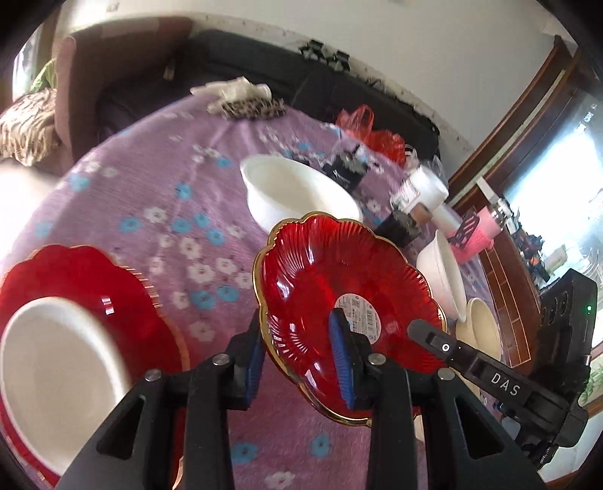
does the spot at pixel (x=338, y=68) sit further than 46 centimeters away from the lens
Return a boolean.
True
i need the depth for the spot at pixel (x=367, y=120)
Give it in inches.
36
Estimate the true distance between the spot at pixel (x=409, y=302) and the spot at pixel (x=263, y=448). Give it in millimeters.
174
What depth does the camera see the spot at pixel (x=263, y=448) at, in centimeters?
14
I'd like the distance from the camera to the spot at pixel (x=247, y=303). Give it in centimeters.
21
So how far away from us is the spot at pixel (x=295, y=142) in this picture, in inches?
17
